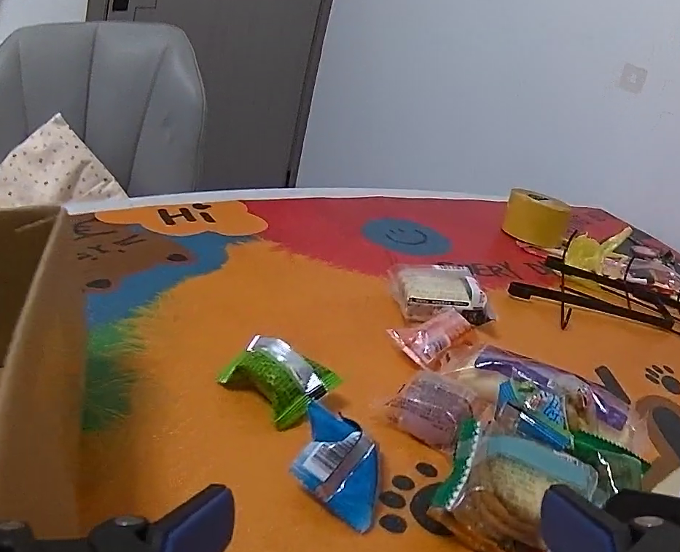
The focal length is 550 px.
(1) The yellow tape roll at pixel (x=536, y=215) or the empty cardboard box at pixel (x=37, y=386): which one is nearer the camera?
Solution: The empty cardboard box is closer.
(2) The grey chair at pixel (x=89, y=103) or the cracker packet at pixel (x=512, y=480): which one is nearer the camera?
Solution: The cracker packet is closer.
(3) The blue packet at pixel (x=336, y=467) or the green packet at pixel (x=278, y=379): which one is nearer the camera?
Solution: The blue packet is closer.
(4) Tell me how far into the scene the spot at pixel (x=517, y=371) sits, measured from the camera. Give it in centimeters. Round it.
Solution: Roughly 32 centimeters.
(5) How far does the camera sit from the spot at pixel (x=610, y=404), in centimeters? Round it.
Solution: It's 30 centimeters away.
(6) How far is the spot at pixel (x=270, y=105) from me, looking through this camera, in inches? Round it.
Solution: About 81 inches.
